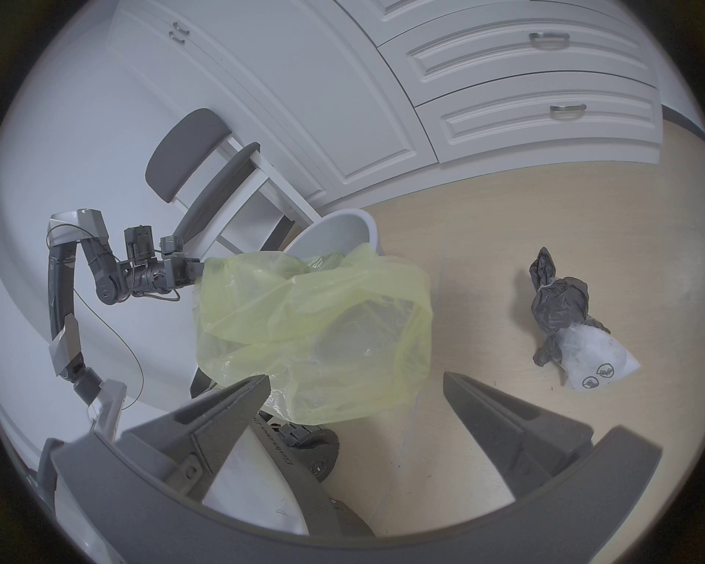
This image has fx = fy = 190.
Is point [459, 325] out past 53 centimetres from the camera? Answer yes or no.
no
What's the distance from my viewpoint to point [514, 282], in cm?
28.7 centimetres.
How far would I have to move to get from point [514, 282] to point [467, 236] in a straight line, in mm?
162 millimetres
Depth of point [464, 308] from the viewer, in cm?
Point [464, 308] sits about 32.7 centimetres away.
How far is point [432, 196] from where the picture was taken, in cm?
It's roughly 55.7 centimetres from the lens.
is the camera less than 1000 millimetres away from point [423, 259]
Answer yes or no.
yes
